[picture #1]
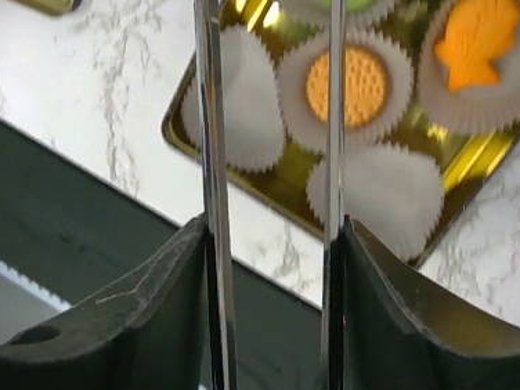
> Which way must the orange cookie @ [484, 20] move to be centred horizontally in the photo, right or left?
left
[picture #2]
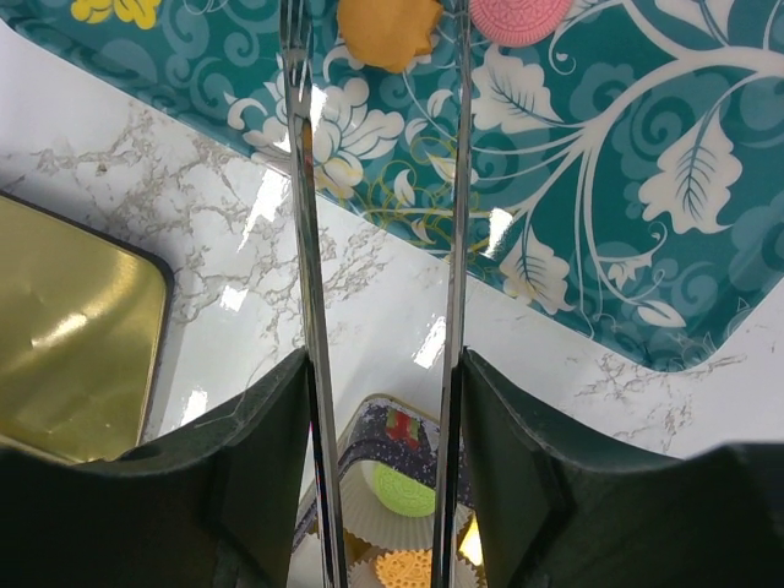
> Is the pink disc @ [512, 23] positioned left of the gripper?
no
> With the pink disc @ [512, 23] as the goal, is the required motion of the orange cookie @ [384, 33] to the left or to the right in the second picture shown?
right
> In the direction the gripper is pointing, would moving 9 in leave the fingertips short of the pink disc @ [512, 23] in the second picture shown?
no
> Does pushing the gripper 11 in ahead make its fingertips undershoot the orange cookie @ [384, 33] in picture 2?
no
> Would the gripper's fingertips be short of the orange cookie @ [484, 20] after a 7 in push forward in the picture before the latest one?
no
